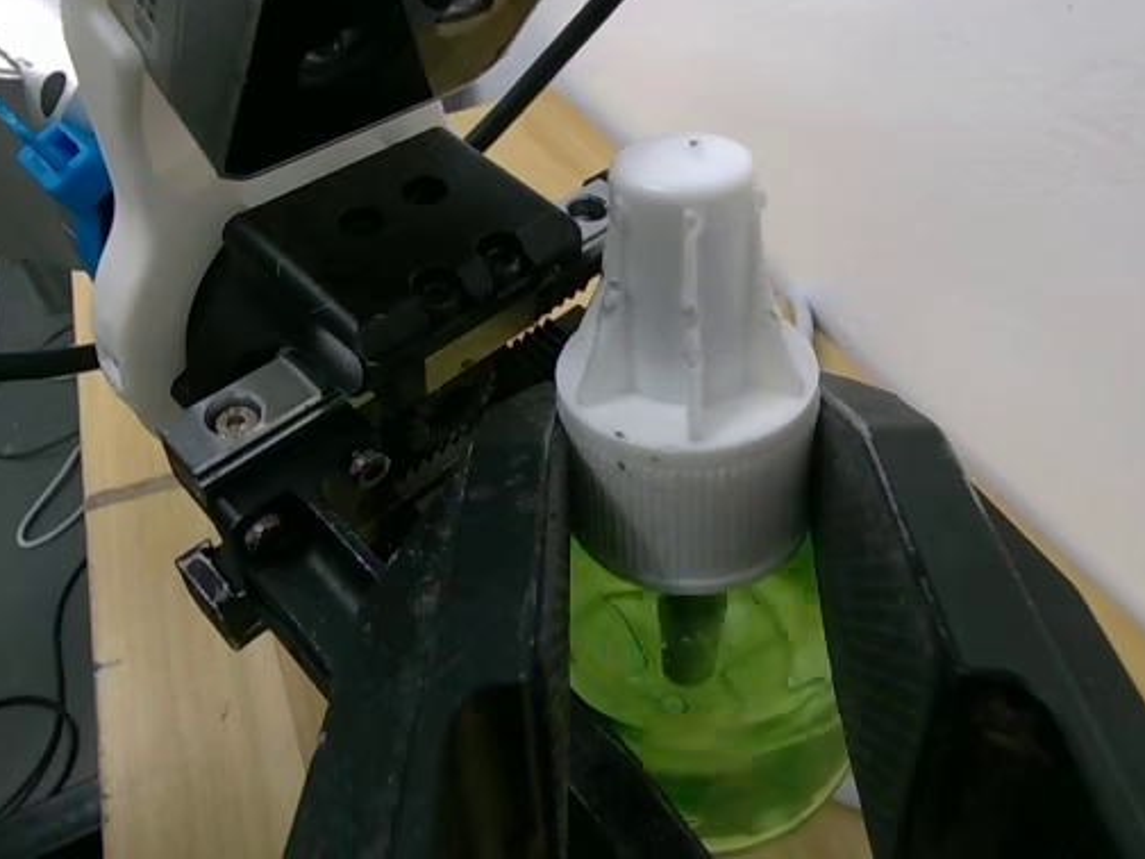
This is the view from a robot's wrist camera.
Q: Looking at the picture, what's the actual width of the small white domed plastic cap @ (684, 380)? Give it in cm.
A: Looks like 2.5 centimetres.
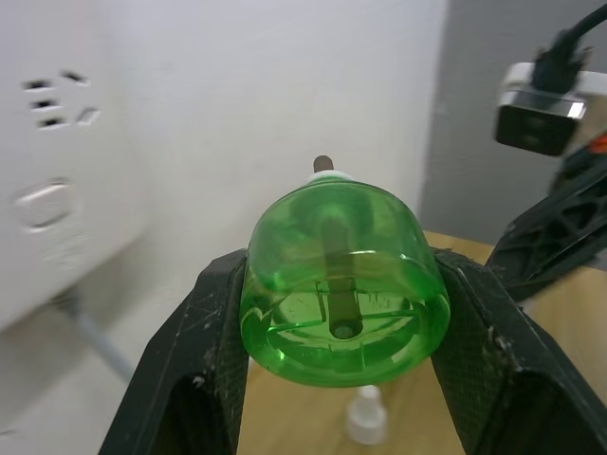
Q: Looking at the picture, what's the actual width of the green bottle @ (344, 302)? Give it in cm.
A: Looks like 4.0 centimetres.
